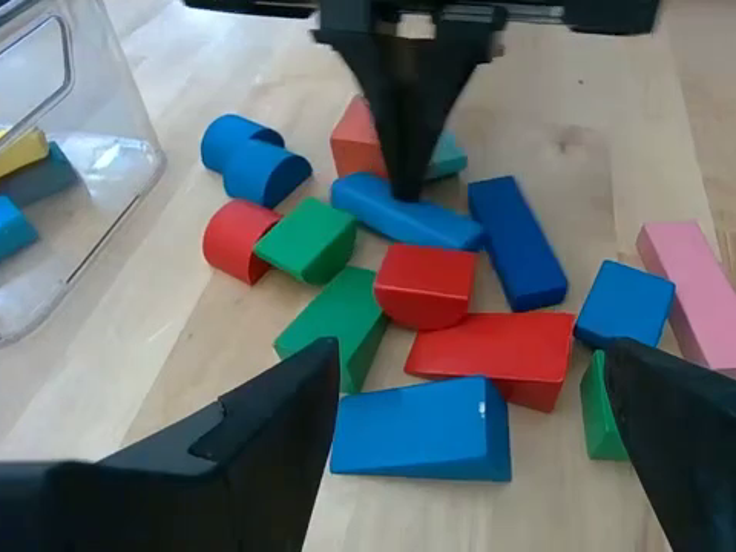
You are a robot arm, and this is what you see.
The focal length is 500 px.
Measured only along the gripper's pointing direction, how far away from the fingertips is the green block at (x=342, y=315)? I need it in m. No need to be exact. Reply in plain English. Answer: Looks like 0.09 meters.
Measured only along the gripper's pointing direction, how far away from the fingertips is the dark blue long block at (x=519, y=247)? I need it in m. No need to be exact. Reply in plain English. Answer: Looks like 0.12 meters.
Measured only along the gripper's pointing direction, how far away from the fingertips is the long pink block at (x=719, y=344)? I need it in m. No need to be exact. Reply in plain English. Answer: Looks like 0.07 meters.
Measured only along the gripper's pointing direction, how far away from the fingertips is the red block at (x=508, y=347)? I need it in m. No need to be exact. Reply in plain English. Answer: Looks like 0.07 meters.
